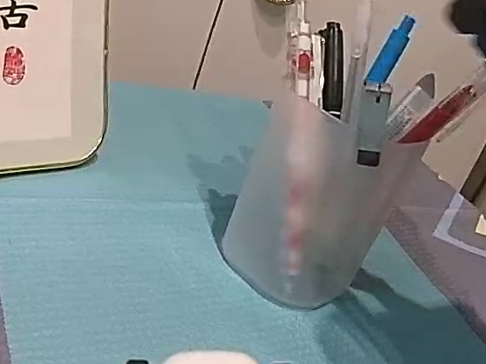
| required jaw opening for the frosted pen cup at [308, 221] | 7 cm |
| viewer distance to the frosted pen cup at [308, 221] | 23 cm |
